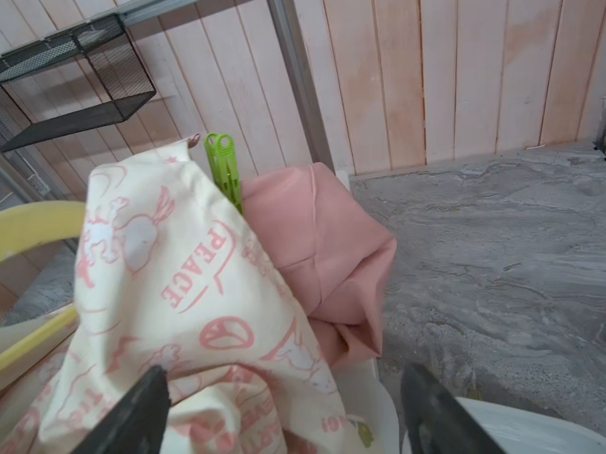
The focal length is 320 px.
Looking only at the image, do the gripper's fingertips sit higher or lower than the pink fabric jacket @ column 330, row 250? The gripper's fingertips are lower in the image.
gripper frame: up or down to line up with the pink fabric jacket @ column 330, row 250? Shift down.
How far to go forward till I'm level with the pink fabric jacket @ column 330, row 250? Estimated 14.4 centimeters.
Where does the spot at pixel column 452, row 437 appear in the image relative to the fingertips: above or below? The spot at pixel column 452, row 437 appears below the fingertips in the image.
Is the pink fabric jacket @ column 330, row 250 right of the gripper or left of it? The pink fabric jacket @ column 330, row 250? right.
